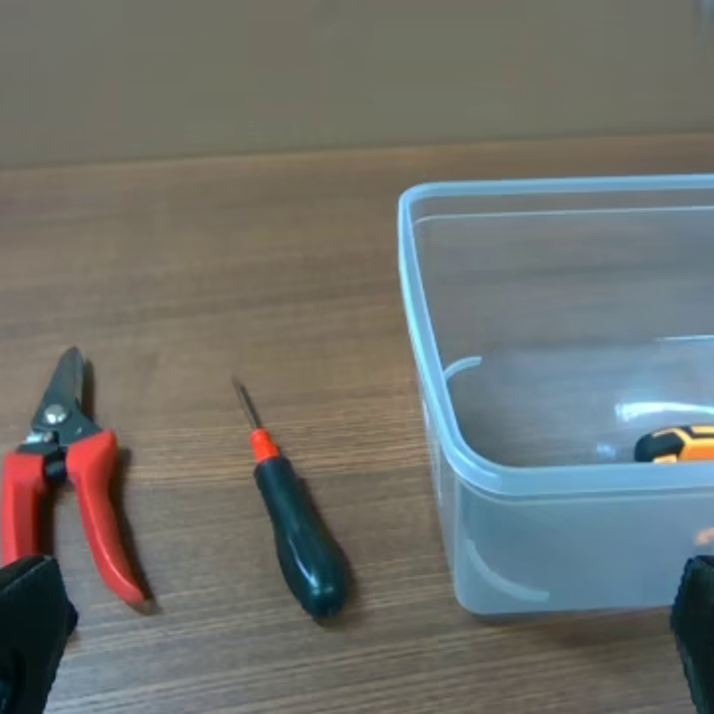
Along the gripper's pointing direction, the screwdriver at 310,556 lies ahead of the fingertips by twelve centimetres.
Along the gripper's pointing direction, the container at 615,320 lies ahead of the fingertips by twenty-seven centimetres.
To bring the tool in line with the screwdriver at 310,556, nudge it left.
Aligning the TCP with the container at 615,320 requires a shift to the right.
